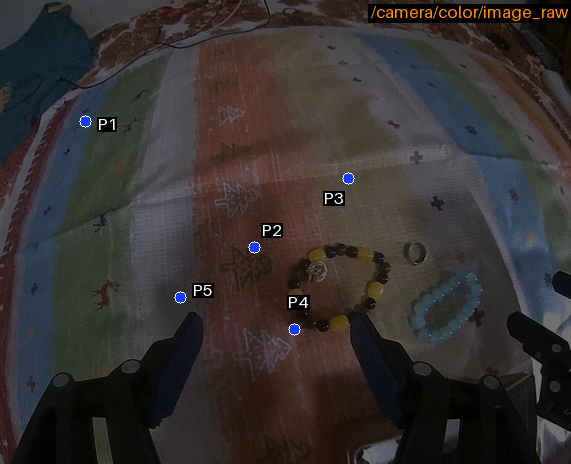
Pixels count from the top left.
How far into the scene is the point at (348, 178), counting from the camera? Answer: Roughly 243 millimeters
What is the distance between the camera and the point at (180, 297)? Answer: Roughly 191 millimeters
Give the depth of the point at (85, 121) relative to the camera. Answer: Roughly 326 millimeters
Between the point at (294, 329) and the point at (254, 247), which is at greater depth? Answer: The point at (254, 247)
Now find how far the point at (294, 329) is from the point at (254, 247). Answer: Roughly 74 millimeters
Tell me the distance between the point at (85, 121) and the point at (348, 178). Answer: Roughly 441 millimeters
